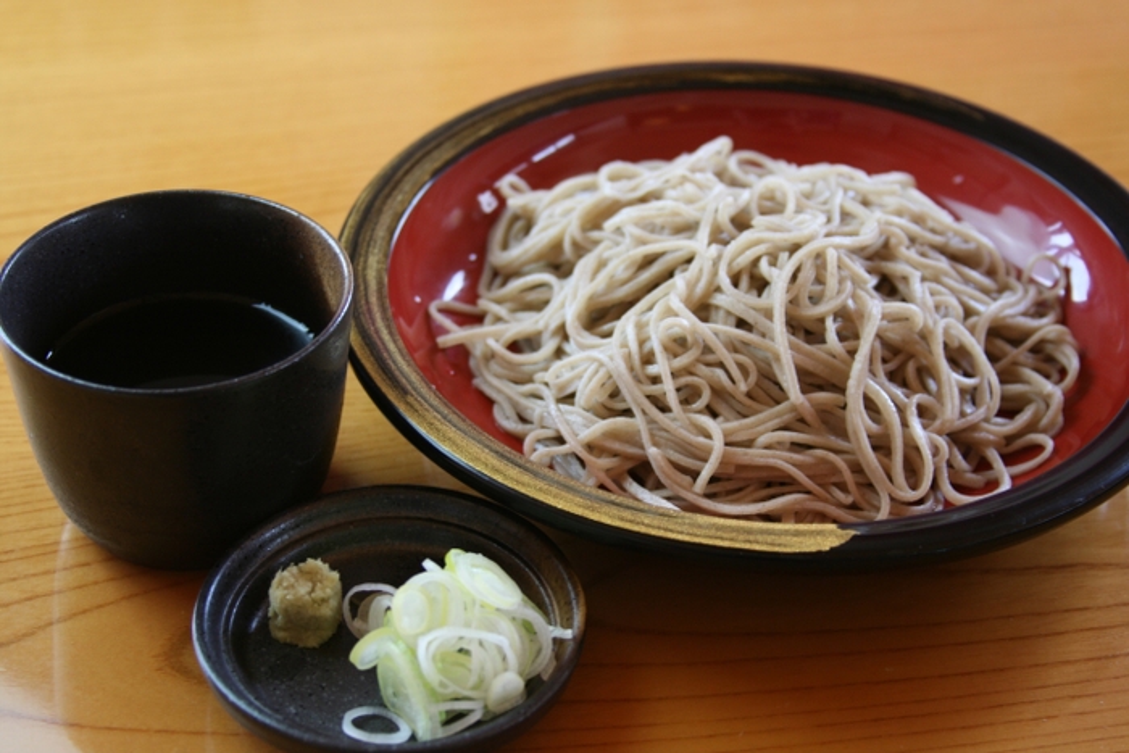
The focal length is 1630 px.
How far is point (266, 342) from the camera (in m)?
0.411
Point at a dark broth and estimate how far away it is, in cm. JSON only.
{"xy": [178, 342], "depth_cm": 40.7}
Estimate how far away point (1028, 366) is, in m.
0.468
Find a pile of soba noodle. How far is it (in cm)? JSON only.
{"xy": [765, 341], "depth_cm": 43.5}
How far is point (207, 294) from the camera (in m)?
0.422
